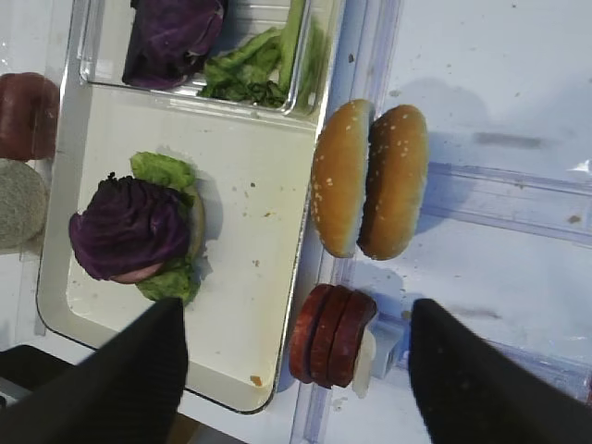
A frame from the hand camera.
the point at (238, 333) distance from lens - 36 centimeters.
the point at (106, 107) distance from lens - 42 centimeters.
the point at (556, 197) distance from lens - 27 centimeters.
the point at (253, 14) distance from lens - 35 centimeters.
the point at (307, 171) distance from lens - 34 centimeters.
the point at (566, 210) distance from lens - 27 centimeters.
